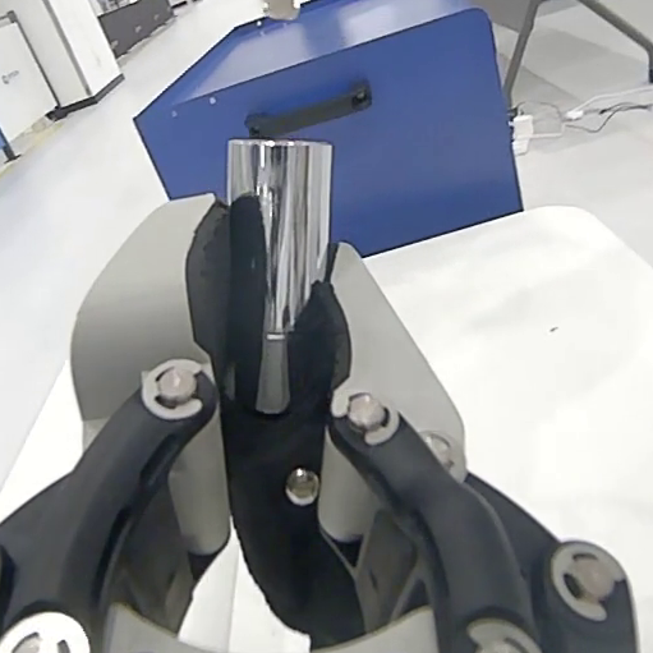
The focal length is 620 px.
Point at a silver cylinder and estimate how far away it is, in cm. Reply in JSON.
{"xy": [279, 184], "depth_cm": 11.9}
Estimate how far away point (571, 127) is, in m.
2.260
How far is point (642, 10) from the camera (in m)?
3.114
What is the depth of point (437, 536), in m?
0.072
